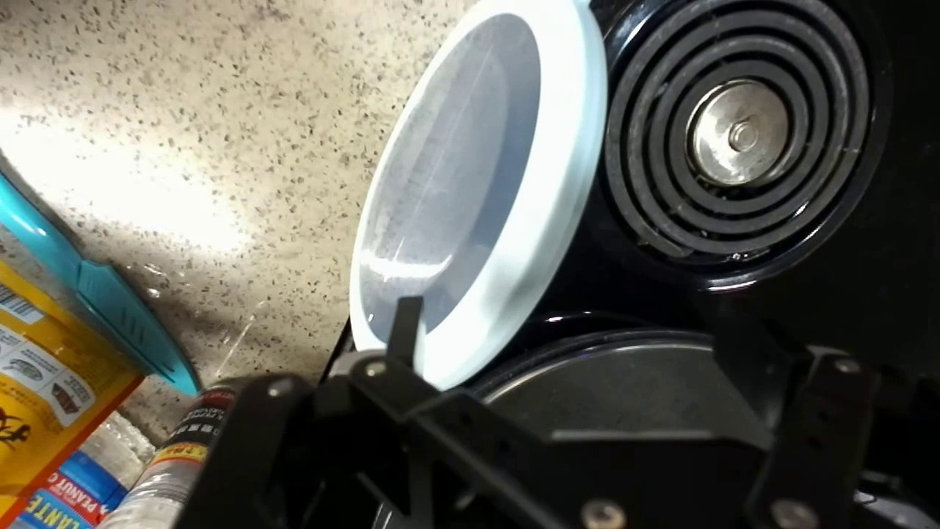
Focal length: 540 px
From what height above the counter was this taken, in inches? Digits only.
13.2
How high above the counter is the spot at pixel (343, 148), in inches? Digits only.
0.0
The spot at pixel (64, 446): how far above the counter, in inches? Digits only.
3.1
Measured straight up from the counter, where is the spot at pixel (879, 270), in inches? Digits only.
1.3
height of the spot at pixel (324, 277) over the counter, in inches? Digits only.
0.0
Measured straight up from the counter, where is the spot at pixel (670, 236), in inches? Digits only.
2.1
